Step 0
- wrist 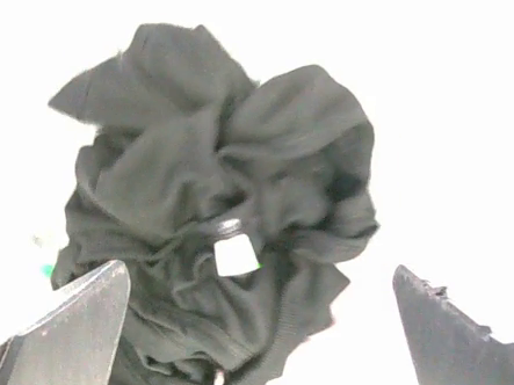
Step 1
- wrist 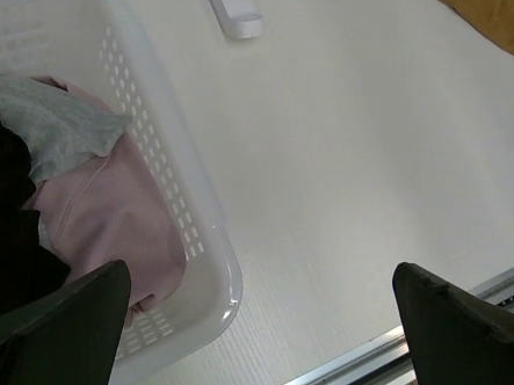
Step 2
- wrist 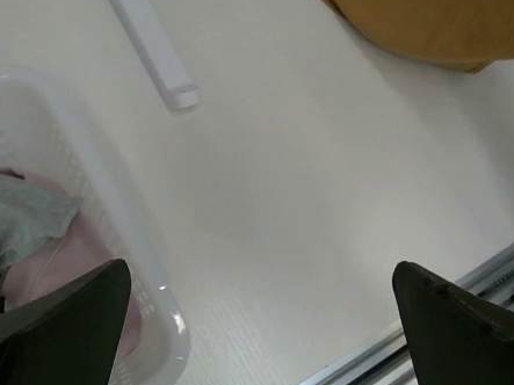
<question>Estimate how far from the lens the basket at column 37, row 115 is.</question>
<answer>Roughly 0.349 metres from the viewpoint.</answer>
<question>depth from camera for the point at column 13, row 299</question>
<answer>Roughly 0.297 metres.</answer>
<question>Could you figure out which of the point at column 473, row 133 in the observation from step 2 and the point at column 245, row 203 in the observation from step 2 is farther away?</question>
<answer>Farther: the point at column 473, row 133 in the observation from step 2</answer>
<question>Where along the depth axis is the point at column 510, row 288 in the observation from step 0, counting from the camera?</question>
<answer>Maybe 0.400 metres.</answer>
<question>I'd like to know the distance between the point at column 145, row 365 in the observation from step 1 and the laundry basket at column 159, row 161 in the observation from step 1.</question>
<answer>It comes to 0.119 metres.</answer>
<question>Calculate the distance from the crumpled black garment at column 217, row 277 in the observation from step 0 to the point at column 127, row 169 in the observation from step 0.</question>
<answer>Close to 0.077 metres.</answer>
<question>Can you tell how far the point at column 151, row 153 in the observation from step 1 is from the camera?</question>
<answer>That's 0.284 metres.</answer>
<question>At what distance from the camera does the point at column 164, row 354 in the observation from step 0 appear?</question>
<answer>It's about 0.263 metres away.</answer>
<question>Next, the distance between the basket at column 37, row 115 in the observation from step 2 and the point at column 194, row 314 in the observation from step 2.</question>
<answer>Close to 0.215 metres.</answer>
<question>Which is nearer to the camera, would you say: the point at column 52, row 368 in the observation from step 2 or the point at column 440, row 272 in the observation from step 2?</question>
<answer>The point at column 52, row 368 in the observation from step 2, it seems.</answer>
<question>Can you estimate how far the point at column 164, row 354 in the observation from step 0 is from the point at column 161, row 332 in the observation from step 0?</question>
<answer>It comes to 0.013 metres.</answer>
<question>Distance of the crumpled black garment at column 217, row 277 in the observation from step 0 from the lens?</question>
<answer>I'd say 0.249 metres.</answer>
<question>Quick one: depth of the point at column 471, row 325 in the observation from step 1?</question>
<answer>The depth is 0.091 metres.</answer>
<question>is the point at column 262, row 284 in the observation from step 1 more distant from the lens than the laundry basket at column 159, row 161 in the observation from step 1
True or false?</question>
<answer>true</answer>
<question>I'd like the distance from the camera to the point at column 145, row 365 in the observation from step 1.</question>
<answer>That's 0.247 metres.</answer>
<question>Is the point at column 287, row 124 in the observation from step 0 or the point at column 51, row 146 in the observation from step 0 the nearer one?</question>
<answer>The point at column 287, row 124 in the observation from step 0, by the look of it.</answer>
